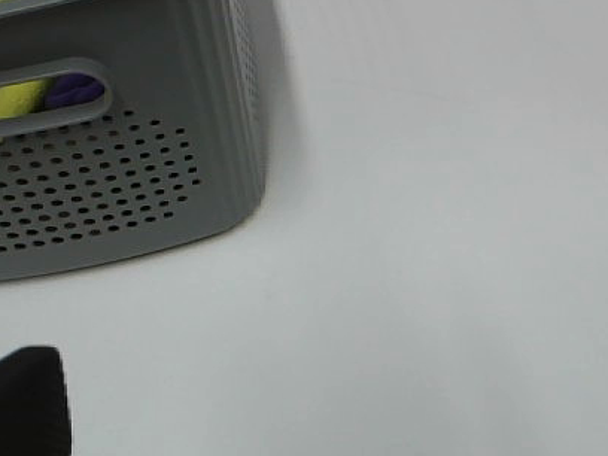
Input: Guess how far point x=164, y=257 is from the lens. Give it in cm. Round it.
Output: Somewhere near 44 cm.
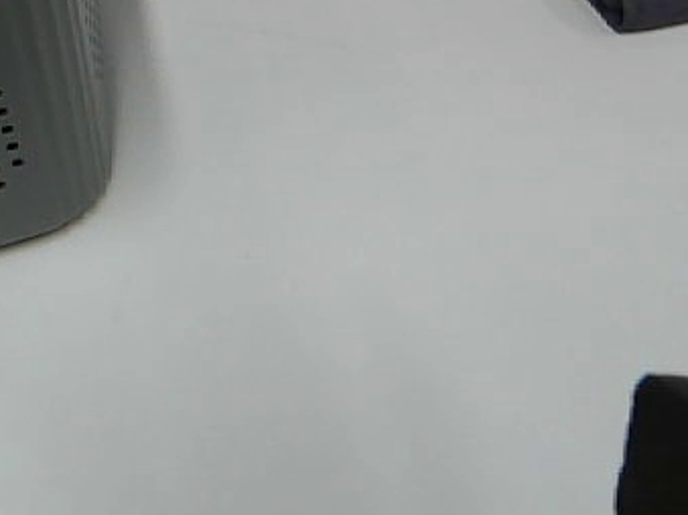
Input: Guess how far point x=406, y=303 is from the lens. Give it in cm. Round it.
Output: Somewhere near 42 cm.
